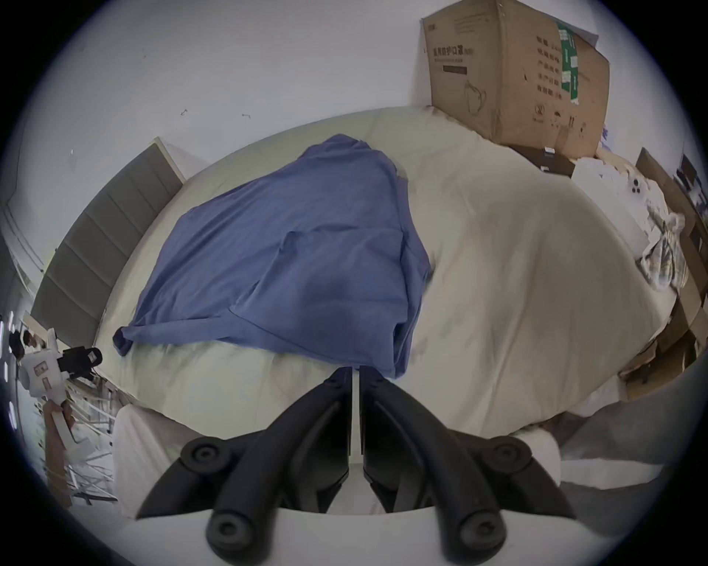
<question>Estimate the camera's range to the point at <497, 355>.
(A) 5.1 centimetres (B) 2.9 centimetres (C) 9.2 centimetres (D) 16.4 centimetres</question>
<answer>(D)</answer>
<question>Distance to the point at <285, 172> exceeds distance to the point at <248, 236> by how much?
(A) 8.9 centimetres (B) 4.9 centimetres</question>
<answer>(A)</answer>
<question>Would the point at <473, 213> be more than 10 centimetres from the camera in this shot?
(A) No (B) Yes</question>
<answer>(B)</answer>
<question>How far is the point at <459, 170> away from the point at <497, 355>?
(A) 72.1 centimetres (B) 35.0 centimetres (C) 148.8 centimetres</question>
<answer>(B)</answer>
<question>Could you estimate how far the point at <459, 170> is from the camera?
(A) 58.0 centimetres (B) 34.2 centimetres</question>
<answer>(B)</answer>
